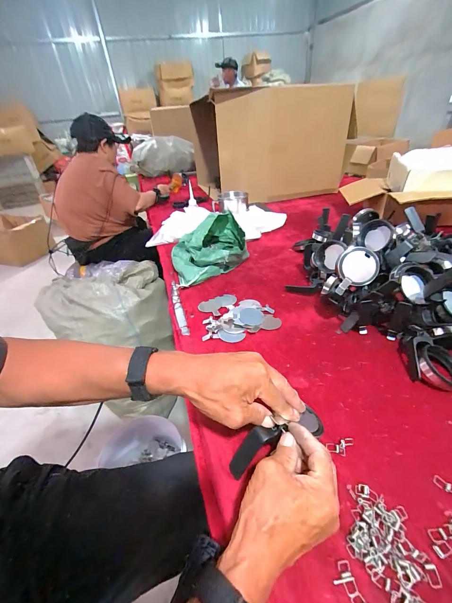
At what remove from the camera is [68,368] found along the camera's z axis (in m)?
0.334

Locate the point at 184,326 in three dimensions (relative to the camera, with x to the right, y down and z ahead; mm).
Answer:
(-93, 55, 593)

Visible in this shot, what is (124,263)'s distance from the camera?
117.7cm

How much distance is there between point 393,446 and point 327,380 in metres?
0.123

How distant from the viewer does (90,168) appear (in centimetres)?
144.1

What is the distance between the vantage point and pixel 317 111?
131.5 centimetres

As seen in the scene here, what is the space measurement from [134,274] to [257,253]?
0.544 meters

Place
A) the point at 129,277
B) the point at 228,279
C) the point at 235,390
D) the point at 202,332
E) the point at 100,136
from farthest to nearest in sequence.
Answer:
1. the point at 100,136
2. the point at 129,277
3. the point at 228,279
4. the point at 202,332
5. the point at 235,390

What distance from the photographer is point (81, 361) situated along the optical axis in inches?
13.25

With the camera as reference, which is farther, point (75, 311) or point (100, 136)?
point (100, 136)

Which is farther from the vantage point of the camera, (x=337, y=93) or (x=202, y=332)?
(x=337, y=93)

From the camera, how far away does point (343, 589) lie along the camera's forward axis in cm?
25.3

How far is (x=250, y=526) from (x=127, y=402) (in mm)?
959

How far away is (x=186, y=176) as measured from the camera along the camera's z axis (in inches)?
85.12

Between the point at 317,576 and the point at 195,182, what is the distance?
82.99 inches

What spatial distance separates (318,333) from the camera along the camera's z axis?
1.816 feet

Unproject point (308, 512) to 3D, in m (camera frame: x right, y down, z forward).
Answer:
(0.074, 0.190, 0.240)

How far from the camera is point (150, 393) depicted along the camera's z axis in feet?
1.079

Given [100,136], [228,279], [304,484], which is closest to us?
[304,484]

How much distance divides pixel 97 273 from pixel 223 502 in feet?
3.740

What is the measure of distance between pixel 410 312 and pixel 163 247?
81.9cm

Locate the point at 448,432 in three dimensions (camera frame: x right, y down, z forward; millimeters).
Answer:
(308, 181, 370)

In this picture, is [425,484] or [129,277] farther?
[129,277]
